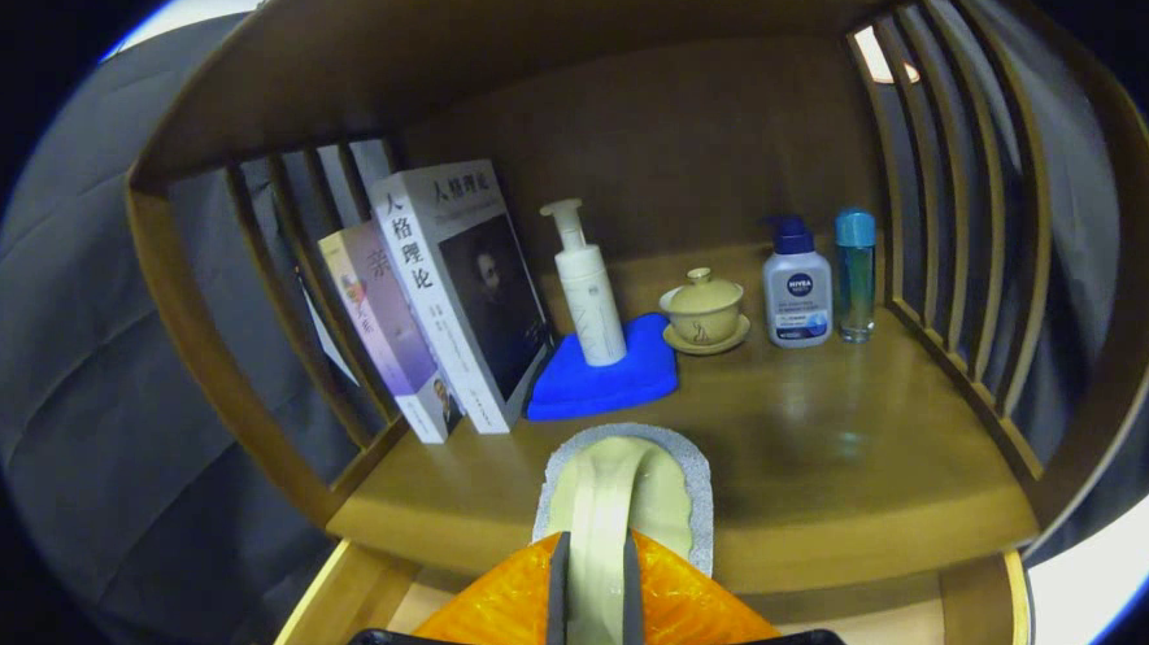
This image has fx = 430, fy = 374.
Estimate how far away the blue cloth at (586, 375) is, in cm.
39.1
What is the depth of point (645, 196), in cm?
40.9
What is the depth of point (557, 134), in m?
0.385
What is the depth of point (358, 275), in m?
0.295
